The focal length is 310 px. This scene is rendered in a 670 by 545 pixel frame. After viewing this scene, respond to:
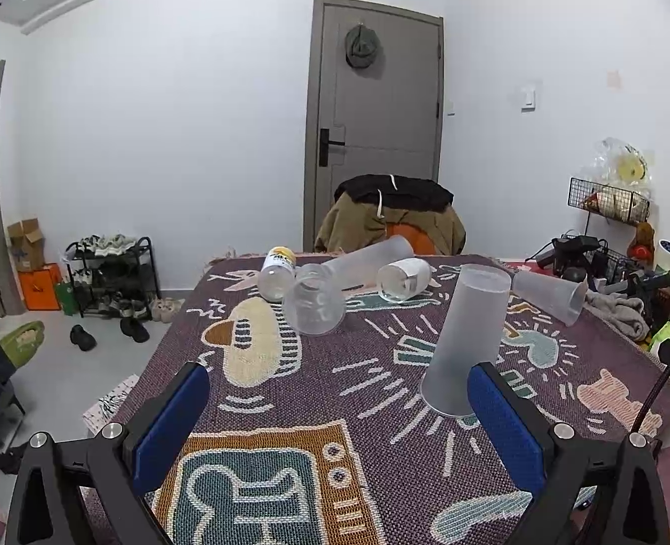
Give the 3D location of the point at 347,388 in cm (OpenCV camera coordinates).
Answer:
(1.4, 13.1, 33.4)

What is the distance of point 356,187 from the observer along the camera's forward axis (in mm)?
1257

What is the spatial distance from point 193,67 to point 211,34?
0.796 ft

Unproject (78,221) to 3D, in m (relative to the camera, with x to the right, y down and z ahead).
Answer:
(-1.813, -0.363, 1.602)

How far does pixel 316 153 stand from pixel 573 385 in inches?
69.08

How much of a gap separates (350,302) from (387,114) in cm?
163.1

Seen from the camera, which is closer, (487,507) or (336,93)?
(487,507)

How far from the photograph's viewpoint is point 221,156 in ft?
5.514

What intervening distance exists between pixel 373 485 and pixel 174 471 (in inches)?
6.93

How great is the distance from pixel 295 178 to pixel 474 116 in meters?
1.127

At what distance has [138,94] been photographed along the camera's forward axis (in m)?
1.408

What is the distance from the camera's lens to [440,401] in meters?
0.297

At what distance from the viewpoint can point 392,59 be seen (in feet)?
5.260

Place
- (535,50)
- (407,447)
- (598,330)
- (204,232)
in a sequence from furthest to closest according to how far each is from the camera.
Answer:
(204,232)
(535,50)
(598,330)
(407,447)

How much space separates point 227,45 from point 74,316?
2.091 m

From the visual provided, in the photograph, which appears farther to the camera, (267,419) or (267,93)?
(267,93)

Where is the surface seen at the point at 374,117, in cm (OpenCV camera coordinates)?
(24.7, -96.3, 174.2)

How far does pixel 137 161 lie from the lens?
61.77 inches

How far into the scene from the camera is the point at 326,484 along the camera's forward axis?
215mm

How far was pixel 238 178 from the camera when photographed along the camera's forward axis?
175.4 cm

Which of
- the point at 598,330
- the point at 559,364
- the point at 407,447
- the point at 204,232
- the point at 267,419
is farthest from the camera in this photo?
the point at 204,232

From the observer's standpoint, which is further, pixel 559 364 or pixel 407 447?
pixel 559 364

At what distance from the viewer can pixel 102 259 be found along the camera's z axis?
153.4 centimetres
